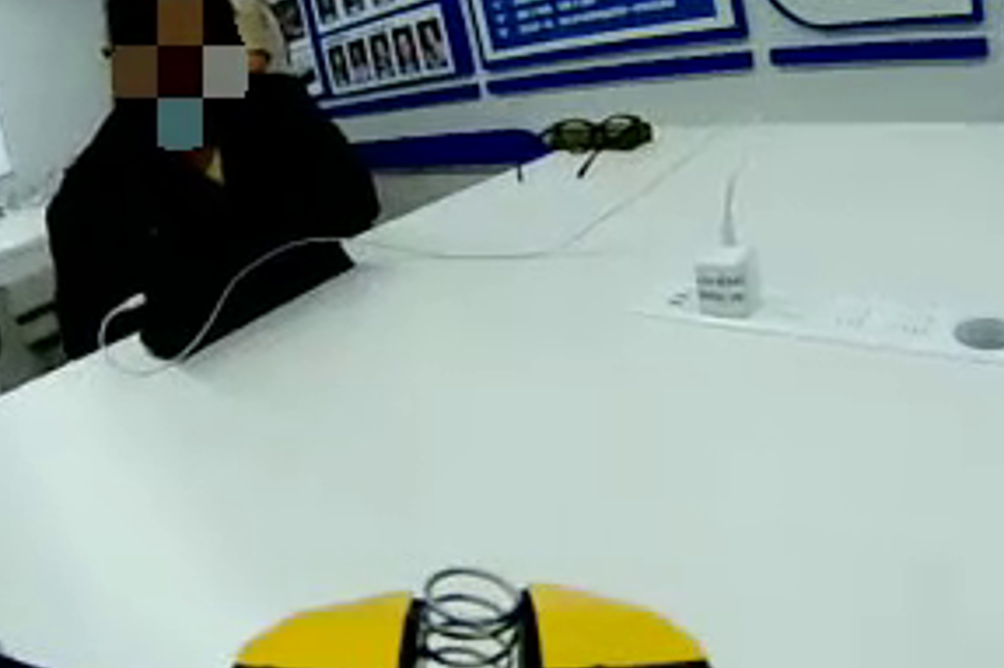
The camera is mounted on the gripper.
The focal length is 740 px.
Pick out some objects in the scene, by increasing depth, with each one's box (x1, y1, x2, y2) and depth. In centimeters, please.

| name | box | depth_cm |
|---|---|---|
| white power adapter | [696, 168, 759, 318] | 44.1 |
| black sunglasses | [542, 115, 654, 178] | 103.2 |

